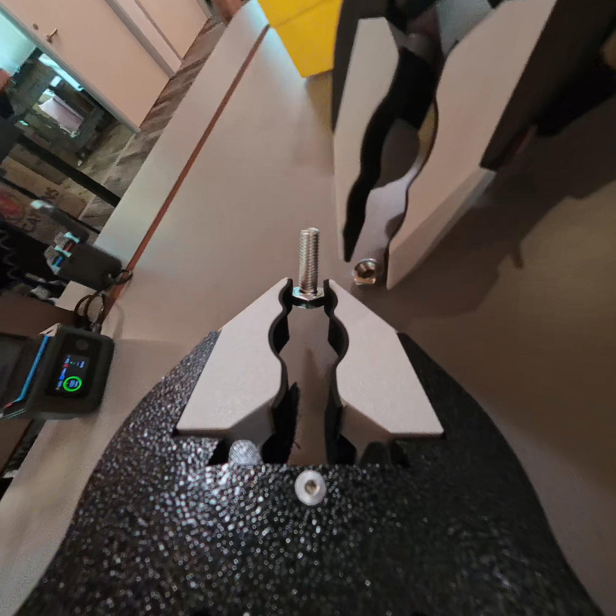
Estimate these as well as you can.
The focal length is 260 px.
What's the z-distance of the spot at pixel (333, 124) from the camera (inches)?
5.0 in

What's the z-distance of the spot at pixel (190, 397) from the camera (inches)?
2.8 in

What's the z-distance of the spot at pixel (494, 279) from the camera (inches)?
5.0 in

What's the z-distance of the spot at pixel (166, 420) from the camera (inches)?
2.6 in

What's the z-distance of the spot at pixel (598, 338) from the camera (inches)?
4.0 in

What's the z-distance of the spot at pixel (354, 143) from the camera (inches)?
4.8 in

